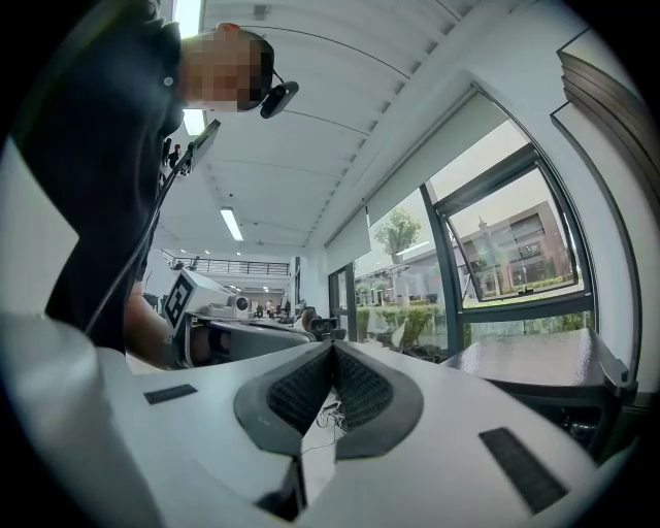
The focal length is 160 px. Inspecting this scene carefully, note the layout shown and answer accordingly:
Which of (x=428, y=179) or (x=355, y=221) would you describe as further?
(x=355, y=221)

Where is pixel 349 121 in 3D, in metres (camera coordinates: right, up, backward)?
(0.164, 1.431, -1.235)

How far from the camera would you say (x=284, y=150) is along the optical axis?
151.8cm

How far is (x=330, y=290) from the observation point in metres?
3.218

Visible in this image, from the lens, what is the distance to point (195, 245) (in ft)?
10.081

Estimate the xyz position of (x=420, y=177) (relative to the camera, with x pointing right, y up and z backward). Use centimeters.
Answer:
(76.6, 75.3, -115.9)

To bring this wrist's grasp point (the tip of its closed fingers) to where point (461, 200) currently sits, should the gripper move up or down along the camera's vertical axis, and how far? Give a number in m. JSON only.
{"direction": "up", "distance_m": 0.512}

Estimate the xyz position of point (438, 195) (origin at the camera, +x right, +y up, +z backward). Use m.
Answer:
(0.879, 0.567, -1.086)

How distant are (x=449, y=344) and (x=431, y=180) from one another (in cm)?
133.3

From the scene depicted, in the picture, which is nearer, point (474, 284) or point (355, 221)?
point (474, 284)

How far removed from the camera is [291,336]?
0.136 m

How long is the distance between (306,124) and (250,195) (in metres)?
1.411

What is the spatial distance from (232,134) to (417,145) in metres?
1.860

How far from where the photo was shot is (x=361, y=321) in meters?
2.251

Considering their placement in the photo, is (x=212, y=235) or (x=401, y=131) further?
(x=212, y=235)

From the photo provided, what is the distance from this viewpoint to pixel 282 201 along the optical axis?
7.865 ft

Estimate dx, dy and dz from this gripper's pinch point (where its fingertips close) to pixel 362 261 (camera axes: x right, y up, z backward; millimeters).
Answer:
(449, 87, -2175)

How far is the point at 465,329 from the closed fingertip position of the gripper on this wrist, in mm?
1289

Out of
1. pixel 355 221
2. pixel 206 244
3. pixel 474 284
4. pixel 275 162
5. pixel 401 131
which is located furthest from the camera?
pixel 206 244

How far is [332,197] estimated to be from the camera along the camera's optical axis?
7.773ft

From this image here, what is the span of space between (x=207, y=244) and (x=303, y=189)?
2.878m

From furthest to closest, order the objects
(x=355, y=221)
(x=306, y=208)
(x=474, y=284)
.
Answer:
1. (x=306, y=208)
2. (x=355, y=221)
3. (x=474, y=284)

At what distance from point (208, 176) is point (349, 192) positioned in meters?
1.874

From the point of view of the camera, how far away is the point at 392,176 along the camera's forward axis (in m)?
1.503

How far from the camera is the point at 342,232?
2664mm

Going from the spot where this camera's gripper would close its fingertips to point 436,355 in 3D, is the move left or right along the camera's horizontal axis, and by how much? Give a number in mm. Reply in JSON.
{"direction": "right", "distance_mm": 879}

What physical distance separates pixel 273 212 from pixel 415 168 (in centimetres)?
234.5
